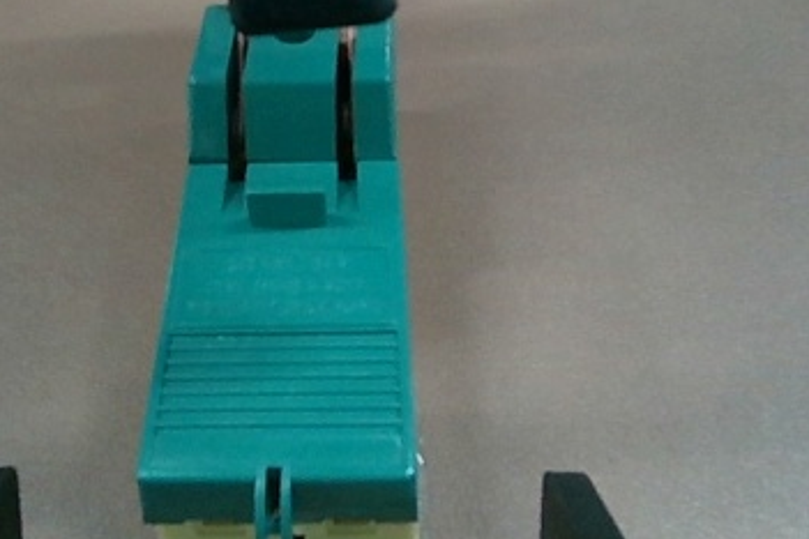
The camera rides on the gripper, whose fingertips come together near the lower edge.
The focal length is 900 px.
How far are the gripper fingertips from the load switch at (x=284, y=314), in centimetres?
4.1 centimetres.
